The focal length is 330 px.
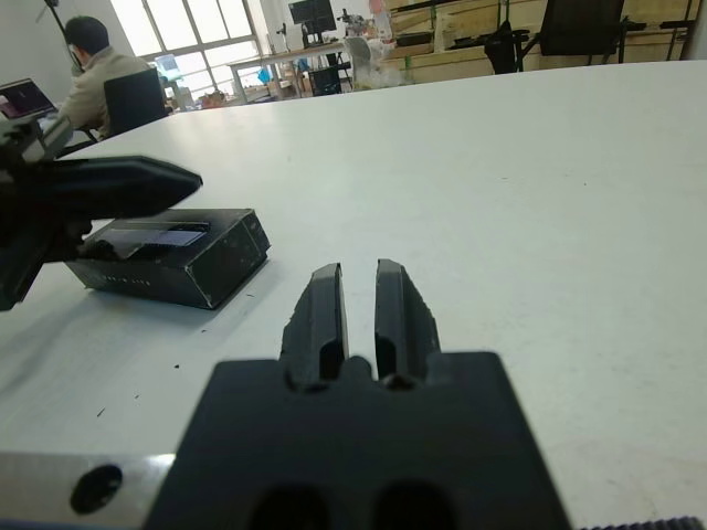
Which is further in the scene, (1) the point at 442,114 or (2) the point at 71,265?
(1) the point at 442,114

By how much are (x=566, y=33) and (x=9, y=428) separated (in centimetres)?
270.1

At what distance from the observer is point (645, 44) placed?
1914 millimetres

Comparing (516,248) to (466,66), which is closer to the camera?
(516,248)

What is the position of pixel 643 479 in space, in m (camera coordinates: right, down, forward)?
(0.070, 0.050, 0.081)

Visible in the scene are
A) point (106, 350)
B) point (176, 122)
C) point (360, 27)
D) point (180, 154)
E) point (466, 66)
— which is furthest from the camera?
point (360, 27)

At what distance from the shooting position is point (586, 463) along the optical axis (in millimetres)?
86

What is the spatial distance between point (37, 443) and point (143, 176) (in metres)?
0.124

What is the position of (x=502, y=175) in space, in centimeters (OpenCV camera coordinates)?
(10.0, -7.9, 24.0)

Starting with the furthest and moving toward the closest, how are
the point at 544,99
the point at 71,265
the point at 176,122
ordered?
the point at 176,122 → the point at 544,99 → the point at 71,265

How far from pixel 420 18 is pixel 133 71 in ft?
6.887

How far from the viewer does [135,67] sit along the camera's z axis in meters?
1.827

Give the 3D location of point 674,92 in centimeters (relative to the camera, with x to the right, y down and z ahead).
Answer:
(32.4, -20.0, 33.0)

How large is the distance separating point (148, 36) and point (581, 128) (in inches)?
179.82

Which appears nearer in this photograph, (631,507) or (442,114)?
(631,507)

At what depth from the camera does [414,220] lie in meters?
0.209

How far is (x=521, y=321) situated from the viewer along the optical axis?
129 mm

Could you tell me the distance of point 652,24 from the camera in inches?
72.96

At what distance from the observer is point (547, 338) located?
0.395 ft

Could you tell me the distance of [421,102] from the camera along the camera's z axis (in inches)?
19.57

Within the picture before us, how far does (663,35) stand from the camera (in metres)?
1.852

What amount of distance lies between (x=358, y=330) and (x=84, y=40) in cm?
236.1

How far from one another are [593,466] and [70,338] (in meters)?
0.235
